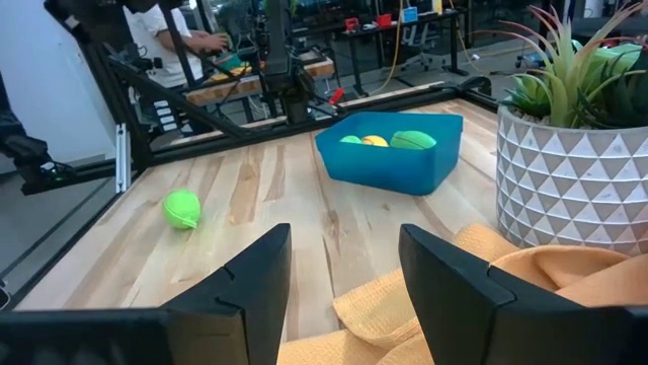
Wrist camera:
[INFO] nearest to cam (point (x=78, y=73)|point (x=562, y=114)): point (x=562, y=114)
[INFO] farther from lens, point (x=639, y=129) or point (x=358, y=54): point (x=358, y=54)
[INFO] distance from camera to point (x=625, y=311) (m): 0.040
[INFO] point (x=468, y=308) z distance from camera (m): 0.072
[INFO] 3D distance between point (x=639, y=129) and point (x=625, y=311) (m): 0.237
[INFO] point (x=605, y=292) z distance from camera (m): 0.217
